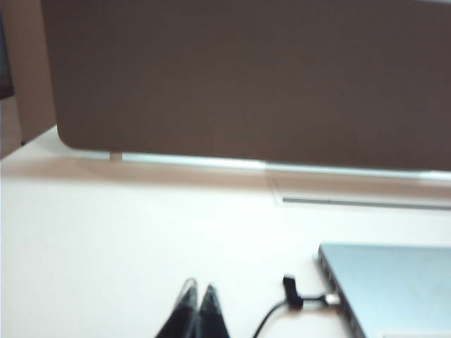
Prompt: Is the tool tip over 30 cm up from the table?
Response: nope

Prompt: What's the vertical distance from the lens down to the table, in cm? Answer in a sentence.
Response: The lens's height over the table is 25 cm.

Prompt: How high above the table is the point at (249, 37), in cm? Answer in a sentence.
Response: Measured up from the table, the point at (249, 37) is at 25 cm.

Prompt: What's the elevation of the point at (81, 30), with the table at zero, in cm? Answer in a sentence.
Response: Measured up from the table, the point at (81, 30) is at 24 cm.

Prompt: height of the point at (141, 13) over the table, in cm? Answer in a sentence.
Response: Measured up from the table, the point at (141, 13) is at 28 cm.

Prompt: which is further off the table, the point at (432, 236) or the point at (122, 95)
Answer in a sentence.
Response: The one that's higher is the point at (122, 95).

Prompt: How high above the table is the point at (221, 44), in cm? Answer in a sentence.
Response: Measured up from the table, the point at (221, 44) is at 24 cm.

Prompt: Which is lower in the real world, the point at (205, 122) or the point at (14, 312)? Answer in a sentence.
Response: Of the point at (205, 122) and the point at (14, 312), the point at (14, 312) is lower.

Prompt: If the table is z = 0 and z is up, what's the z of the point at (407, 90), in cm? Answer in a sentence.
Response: Relative to the table, the height of the point at (407, 90) is 19 cm.

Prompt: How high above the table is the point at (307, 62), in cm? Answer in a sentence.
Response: Measured up from the table, the point at (307, 62) is at 22 cm.

